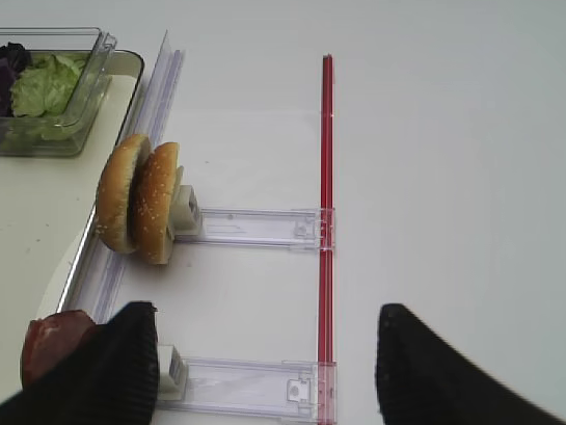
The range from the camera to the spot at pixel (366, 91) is 49.0 cm.
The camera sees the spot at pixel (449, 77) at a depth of 49.9 cm.
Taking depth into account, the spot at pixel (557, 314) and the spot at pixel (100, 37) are 44.5 cm apart.
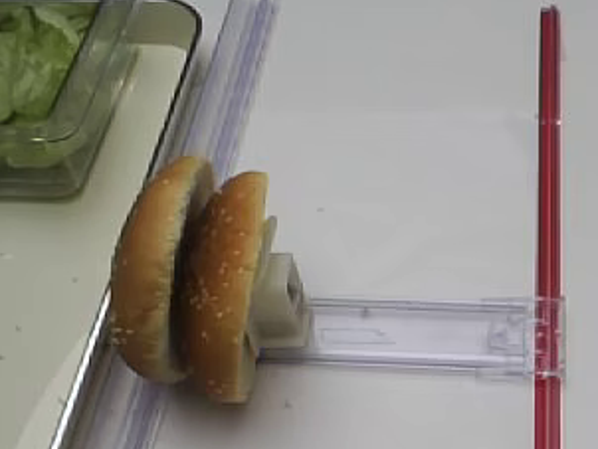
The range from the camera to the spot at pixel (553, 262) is 41.5 cm.
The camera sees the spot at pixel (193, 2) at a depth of 57.1 cm.
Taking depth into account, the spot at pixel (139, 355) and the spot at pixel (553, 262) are 18.0 cm apart.
